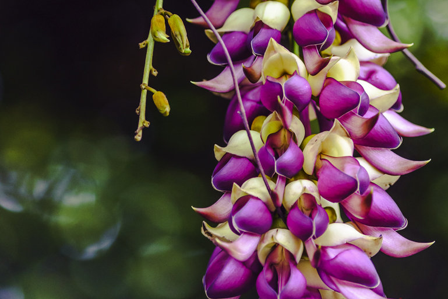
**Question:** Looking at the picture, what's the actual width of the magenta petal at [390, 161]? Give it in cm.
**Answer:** 1.3 centimeters

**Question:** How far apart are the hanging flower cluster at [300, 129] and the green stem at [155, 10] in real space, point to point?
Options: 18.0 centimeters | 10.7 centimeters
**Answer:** 10.7 centimeters

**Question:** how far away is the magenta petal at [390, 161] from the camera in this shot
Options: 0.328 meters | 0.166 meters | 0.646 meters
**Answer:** 0.328 meters

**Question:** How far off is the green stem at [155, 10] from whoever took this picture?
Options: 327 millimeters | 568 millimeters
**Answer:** 327 millimeters

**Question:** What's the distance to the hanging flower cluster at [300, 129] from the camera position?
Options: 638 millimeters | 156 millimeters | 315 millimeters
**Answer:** 315 millimeters

